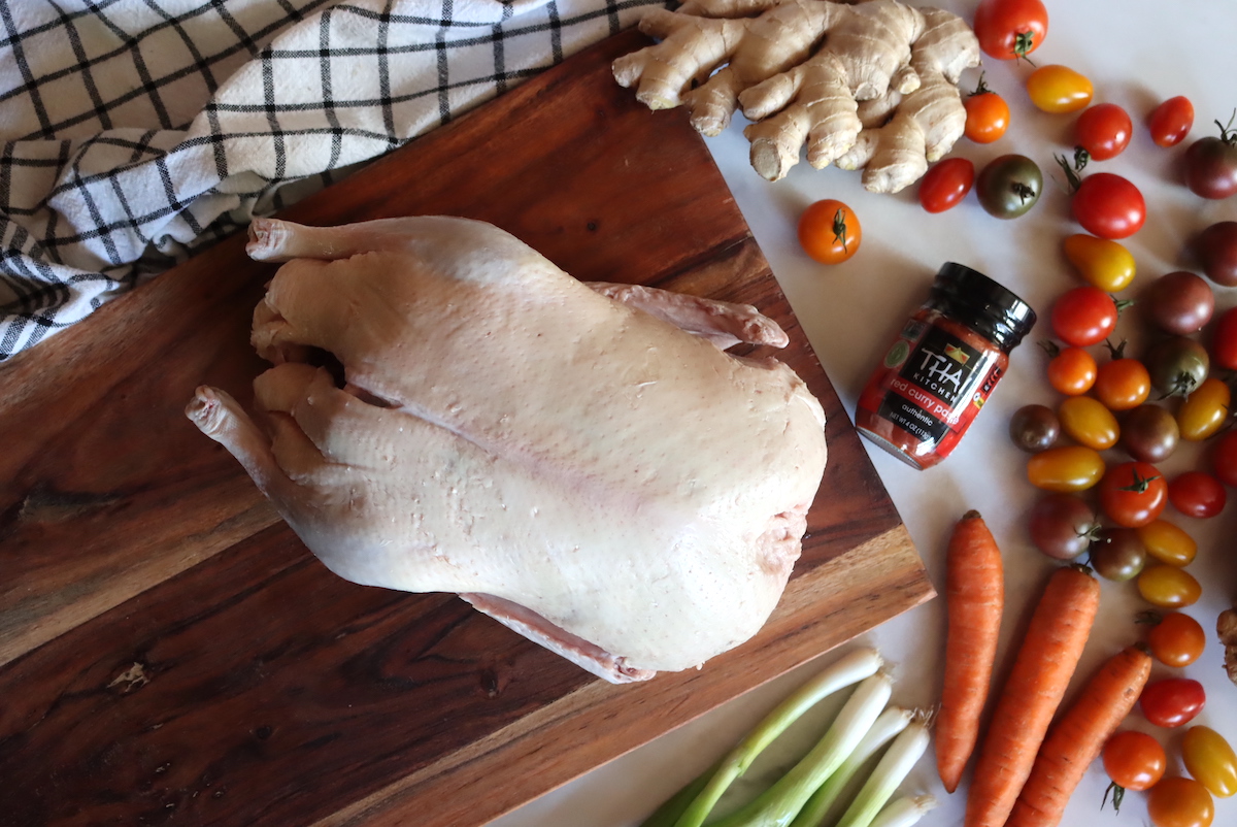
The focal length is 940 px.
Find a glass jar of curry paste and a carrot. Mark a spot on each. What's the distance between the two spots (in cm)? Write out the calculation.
Glass jar of curry paste: pixel (941, 365), depth ≈ 49.1 cm
Carrot: pixel (967, 640), depth ≈ 53.7 cm
Difference across the image ≈ 15.8 cm
Depth difference = 53.7 - 49.1 = 4.6 cm
Straight-line distance = √(difference across the image² + depth difference²) = √(15.8² + 4.6²) = 16.5 cm
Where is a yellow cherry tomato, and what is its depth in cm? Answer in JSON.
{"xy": [1065, 468], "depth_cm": 53.4}
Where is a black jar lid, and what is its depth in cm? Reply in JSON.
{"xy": [981, 304], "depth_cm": 49.2}
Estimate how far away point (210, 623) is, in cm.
49.0
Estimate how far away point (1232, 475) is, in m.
0.535
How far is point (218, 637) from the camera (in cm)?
49.0
